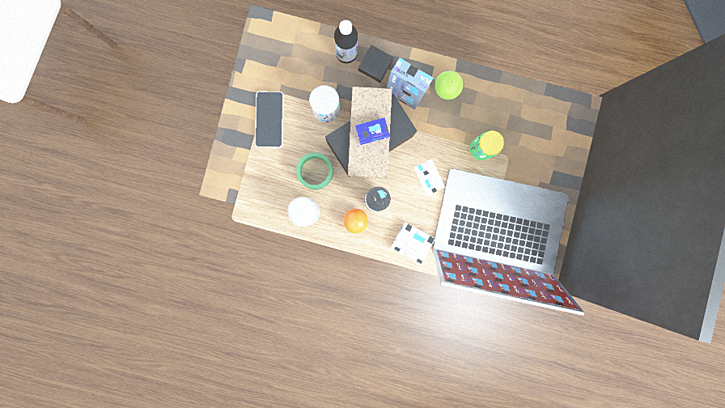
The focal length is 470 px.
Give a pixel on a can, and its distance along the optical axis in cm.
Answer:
(324,103), 119.0 cm

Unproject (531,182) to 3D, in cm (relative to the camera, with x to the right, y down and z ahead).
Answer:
(46.6, -5.9, 131.1)

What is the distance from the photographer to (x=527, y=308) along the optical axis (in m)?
2.226

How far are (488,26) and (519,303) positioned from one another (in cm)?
131.7

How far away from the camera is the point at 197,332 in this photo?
218.5cm

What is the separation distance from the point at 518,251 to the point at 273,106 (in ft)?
2.535

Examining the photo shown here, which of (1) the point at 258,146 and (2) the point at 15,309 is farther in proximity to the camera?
(2) the point at 15,309

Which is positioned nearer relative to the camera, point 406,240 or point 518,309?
point 406,240

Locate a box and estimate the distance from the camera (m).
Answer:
(372, 131), 1.157 m

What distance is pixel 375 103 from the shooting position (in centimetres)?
118.4

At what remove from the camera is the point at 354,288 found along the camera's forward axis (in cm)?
220.8

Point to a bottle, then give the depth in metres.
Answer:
(345, 42), 1.168 metres

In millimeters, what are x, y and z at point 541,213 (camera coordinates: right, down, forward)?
(488, 25, 1294)

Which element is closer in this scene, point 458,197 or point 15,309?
point 458,197

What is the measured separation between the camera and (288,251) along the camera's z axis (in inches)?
86.84

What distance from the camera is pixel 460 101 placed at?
4.306 feet

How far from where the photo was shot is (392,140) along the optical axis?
1.203 meters

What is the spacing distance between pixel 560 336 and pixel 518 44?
1.390m

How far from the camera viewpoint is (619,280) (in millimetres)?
1025

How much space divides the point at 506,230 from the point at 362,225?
398 mm
